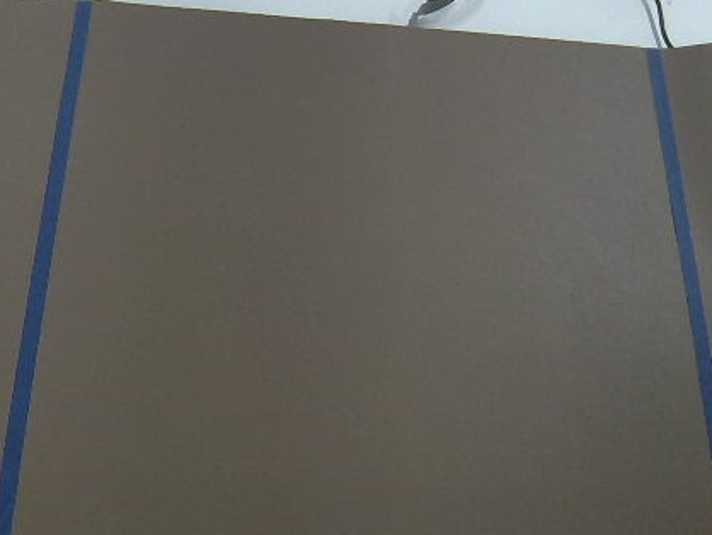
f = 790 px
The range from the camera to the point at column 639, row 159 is 552 mm.
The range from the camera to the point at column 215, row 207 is 490 mm.
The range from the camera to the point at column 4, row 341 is 434 mm.
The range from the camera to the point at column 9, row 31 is 521 mm.
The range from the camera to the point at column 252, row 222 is 489 mm.
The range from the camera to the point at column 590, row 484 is 453 mm.
